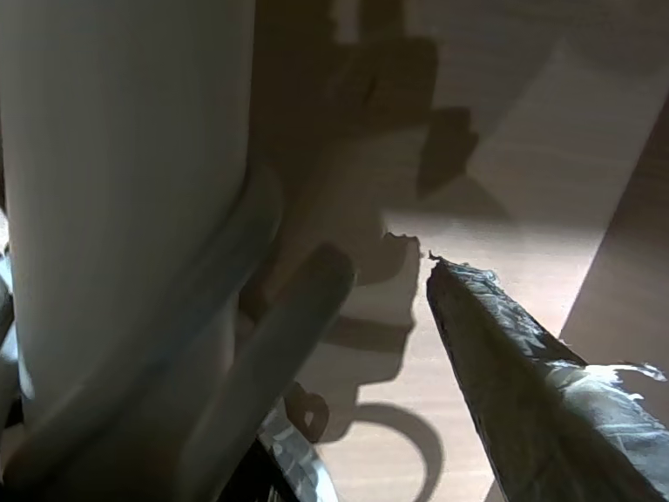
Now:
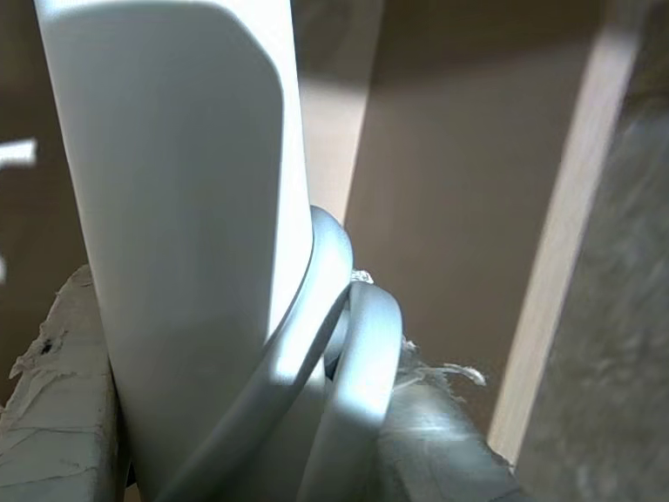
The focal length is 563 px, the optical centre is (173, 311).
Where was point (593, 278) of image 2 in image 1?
out of view
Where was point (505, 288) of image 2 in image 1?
out of view
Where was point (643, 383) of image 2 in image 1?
out of view
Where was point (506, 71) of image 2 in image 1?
out of view
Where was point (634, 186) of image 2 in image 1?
out of view
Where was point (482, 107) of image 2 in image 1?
out of view
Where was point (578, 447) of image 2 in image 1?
out of view
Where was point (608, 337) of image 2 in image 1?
out of view
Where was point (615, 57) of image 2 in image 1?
out of view
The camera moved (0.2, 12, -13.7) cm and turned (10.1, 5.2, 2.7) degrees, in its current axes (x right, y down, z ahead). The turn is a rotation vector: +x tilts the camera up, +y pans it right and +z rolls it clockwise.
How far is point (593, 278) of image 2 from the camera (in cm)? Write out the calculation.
Same point in image 1: out of view, so can't triangulate
Depth ≈ 30.1 cm
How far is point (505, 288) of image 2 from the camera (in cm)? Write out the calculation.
Same point in image 1: out of view, so can't triangulate
Depth ≈ 21.1 cm
